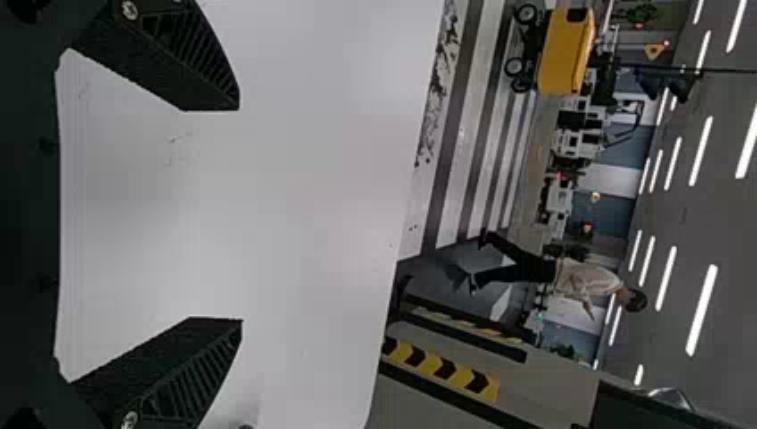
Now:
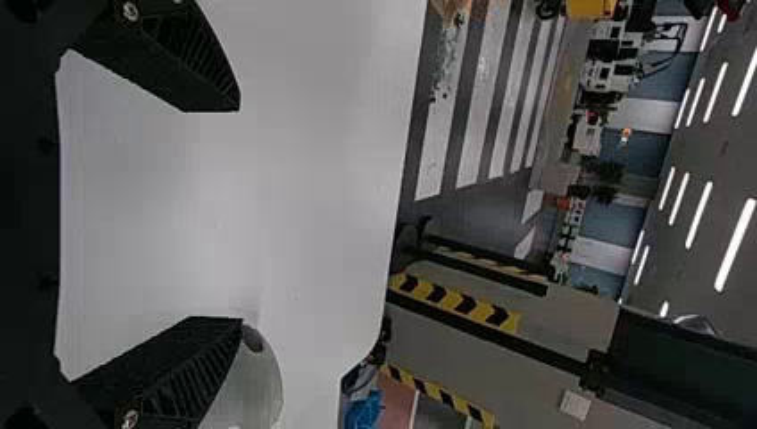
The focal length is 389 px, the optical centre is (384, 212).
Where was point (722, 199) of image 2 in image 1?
[686, 263]
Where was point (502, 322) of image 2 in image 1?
[482, 390]
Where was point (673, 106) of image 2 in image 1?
[637, 173]
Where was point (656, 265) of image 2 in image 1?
[628, 326]
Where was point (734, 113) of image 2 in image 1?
[691, 183]
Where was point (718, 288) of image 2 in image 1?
[689, 353]
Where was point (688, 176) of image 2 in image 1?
[654, 239]
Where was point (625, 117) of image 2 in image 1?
[594, 181]
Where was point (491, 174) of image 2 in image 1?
[470, 234]
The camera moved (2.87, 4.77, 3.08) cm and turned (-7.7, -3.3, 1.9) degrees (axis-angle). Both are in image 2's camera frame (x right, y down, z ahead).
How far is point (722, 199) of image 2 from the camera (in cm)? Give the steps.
In image 1: (686, 263)
Lens distortion: small
Corrected for the turn = (686, 263) rotated by (7.7, 3.3, -1.9) degrees = (722, 201)
Shift in y = 201 - 199 = 2 px, too small to triangulate
Depth by eye ~ 587.4 cm
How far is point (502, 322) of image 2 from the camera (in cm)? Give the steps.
In image 1: (482, 390)
Lens distortion: small
Corrected for the turn = (482, 390) rotated by (7.7, 3.3, -1.9) degrees = (506, 329)
Shift in y = 329 - 322 = 7 px, too small to triangulate
Depth by eye ~ 215.9 cm
